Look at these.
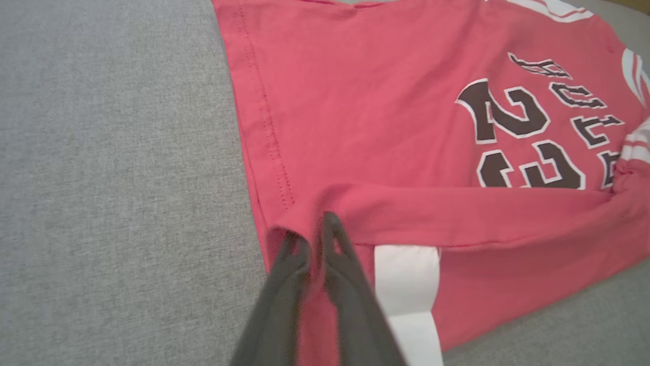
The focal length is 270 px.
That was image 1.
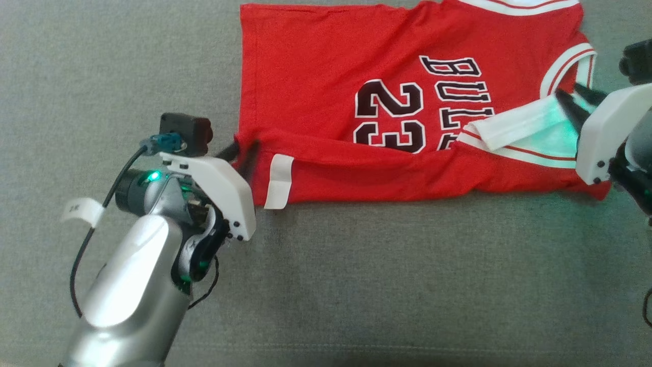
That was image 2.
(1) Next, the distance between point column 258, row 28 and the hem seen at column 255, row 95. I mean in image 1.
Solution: around 0.062 m
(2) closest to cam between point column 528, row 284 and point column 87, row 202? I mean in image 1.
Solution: point column 87, row 202
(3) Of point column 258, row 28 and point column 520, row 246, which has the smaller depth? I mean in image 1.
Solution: point column 520, row 246
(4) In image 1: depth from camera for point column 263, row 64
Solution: around 0.180 m
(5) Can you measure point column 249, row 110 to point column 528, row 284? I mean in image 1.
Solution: around 0.185 m
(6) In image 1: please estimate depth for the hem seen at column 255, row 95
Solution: around 0.167 m
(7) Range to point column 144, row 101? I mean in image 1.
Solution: around 0.154 m
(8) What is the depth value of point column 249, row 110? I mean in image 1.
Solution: around 0.161 m
